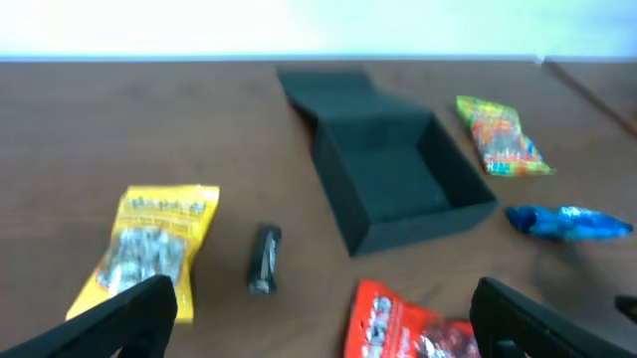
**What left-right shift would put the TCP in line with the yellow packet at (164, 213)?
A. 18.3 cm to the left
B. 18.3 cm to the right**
A.

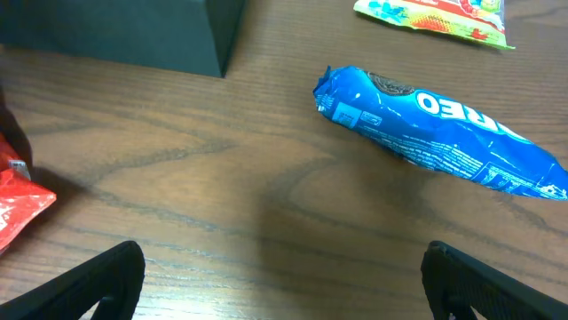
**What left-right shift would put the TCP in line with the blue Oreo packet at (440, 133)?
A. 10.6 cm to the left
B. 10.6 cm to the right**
B.

